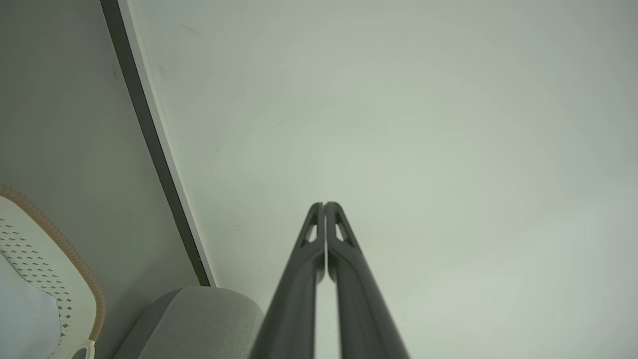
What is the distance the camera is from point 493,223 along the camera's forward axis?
2.450 feet

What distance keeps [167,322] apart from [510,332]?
1.34 metres

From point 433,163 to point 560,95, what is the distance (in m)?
0.33

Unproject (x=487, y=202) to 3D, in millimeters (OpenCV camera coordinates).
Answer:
(499, 40, 713)

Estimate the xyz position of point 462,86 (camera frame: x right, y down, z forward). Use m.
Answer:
(0.337, -0.242, 0.563)

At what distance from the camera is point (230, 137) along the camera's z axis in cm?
64.8

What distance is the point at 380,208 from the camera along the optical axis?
29.21 inches

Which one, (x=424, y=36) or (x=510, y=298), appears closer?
(x=424, y=36)

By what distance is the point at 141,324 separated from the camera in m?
0.60

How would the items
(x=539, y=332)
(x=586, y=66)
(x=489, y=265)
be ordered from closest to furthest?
1. (x=586, y=66)
2. (x=489, y=265)
3. (x=539, y=332)

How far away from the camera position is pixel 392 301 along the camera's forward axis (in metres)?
0.95

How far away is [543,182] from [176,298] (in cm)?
107.0

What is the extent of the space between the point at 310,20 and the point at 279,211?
507 mm

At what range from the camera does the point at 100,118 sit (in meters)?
0.52

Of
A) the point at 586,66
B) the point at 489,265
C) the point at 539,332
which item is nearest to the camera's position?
the point at 586,66

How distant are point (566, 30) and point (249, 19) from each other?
2.255 feet

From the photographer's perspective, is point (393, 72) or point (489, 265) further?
point (489, 265)

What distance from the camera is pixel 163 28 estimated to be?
0.53 metres

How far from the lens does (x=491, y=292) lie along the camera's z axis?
906mm

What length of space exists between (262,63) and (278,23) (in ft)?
0.30

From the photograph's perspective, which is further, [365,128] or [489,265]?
[489,265]

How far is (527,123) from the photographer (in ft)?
1.95

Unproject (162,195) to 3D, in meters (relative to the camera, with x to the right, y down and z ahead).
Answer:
(-0.478, 0.020, 0.733)
